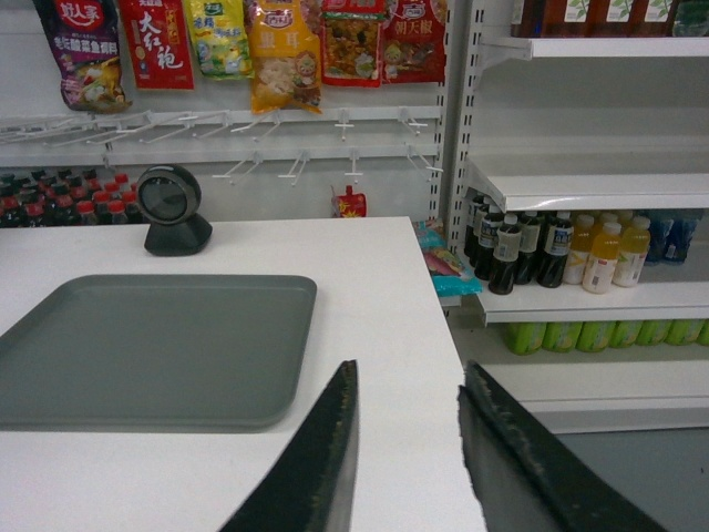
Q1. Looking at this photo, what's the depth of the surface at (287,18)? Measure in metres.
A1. 0.989

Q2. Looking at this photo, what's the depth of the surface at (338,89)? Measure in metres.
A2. 1.118

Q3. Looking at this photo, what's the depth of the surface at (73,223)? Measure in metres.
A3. 1.061

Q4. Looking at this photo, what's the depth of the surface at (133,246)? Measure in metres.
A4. 0.726

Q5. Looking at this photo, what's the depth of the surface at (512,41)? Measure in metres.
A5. 0.895

